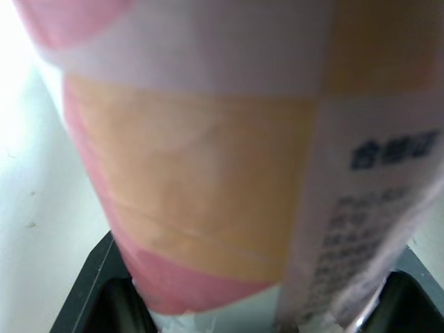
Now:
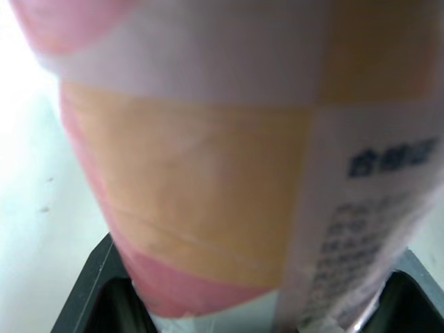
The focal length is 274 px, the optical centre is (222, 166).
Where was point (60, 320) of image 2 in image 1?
on the gripper
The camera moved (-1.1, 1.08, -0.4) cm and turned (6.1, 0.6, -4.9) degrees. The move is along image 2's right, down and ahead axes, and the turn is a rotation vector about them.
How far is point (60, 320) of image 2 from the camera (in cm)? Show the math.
Match in image 1: it moves with the camera, so can't triangulate
Depth by eye ≈ 5.6 cm
